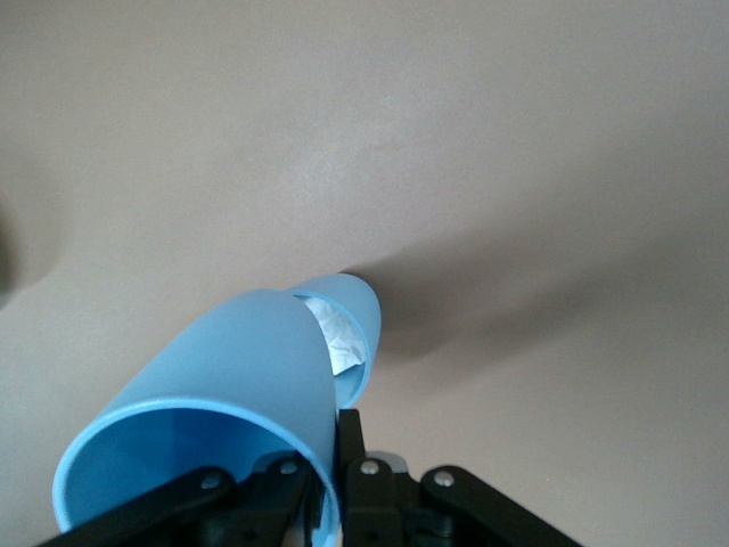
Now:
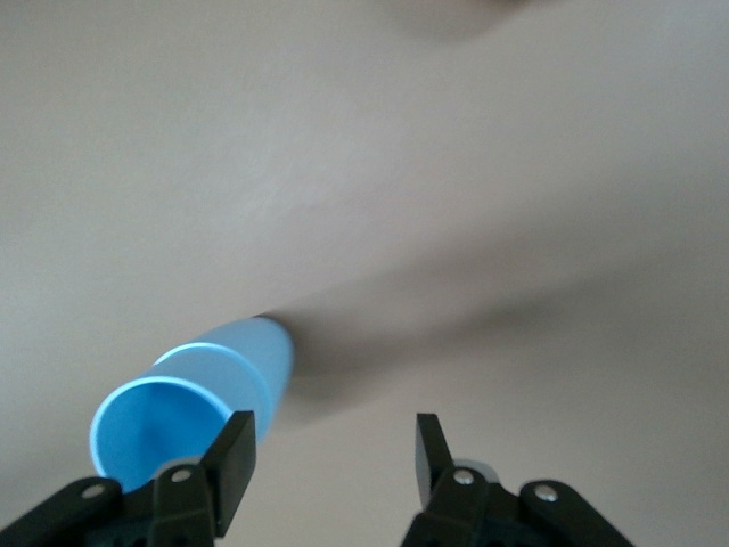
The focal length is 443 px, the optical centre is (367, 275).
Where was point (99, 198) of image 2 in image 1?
[169, 174]
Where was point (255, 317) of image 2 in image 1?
[342, 273]
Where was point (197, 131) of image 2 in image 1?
[253, 84]
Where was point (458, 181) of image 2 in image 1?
[542, 79]
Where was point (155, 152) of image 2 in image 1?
[215, 115]
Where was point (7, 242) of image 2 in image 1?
[93, 233]
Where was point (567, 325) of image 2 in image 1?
[699, 223]
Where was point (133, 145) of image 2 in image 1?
[193, 112]
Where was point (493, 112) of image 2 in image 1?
out of view
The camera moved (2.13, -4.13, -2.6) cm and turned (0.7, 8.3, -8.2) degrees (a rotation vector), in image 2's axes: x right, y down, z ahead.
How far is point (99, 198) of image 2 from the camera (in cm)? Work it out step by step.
Match in image 1: (169, 174)
Lens distortion: small
With the camera's turn undone = (169, 174) rotated by (-0.7, -8.3, 8.2) degrees = (105, 138)
Parallax in y = 138 - 198 = -60 px
Pixels from centre = 138 - 275 = -137 px
Depth = (focal length * move down - pixels from centre * move ahead) / parallax = (443 * (-4.13) - (-137) * (-2.6)) / (-60) = (-1829.59 - 356.2) / (-60) = -2185.79 / (-60) = 36.4 cm
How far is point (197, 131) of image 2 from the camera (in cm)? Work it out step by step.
Match in image 1: (253, 84)
Lens distortion: small
With the camera's turn undone = (253, 84) rotated by (-0.7, -8.3, 8.2) degrees = (212, 62)
Parallax in y = 62 - 131 = -69 px
Pixels from centre = 62 - 275 = -213 px
Depth = (focal length * move down - pixels from centre * move ahead) / parallax = (443 * (-4.13) - (-213) * (-2.6)) / (-69) = (-1829.59 - 553.8) / (-69) = -2383.39 / (-69) = 34.5 cm
